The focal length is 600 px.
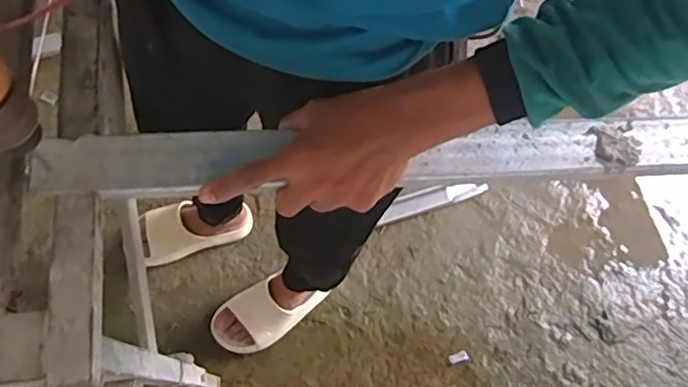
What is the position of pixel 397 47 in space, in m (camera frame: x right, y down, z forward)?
(0.035, -0.098, 0.415)

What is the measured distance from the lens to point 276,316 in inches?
44.81

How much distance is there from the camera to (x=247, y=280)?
121.7 centimetres

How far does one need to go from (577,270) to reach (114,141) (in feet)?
3.755

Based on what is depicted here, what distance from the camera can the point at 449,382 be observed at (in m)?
1.199

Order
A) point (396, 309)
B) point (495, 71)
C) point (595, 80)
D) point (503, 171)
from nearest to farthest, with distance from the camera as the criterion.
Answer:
point (595, 80), point (495, 71), point (503, 171), point (396, 309)

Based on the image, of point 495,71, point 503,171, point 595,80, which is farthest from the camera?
point 503,171

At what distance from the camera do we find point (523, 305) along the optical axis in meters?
1.284

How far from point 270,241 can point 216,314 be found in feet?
0.630

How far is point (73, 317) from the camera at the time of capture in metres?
0.391

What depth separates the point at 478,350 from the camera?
1.230 meters

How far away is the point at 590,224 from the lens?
4.592 feet

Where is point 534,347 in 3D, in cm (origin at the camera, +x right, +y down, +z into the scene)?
(38.9, 31.9, 124.5)

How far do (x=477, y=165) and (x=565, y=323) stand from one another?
91.9 centimetres

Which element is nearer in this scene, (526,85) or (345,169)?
(526,85)

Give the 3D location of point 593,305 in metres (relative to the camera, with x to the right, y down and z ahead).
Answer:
(0.531, 0.241, 1.304)

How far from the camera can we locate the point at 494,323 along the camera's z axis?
1.263 meters

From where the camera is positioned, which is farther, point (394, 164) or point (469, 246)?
point (469, 246)

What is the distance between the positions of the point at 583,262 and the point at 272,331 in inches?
27.93

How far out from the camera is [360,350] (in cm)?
119.7

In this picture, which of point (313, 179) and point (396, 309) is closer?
point (313, 179)

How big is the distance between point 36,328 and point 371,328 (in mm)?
893

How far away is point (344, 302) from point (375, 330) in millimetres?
86
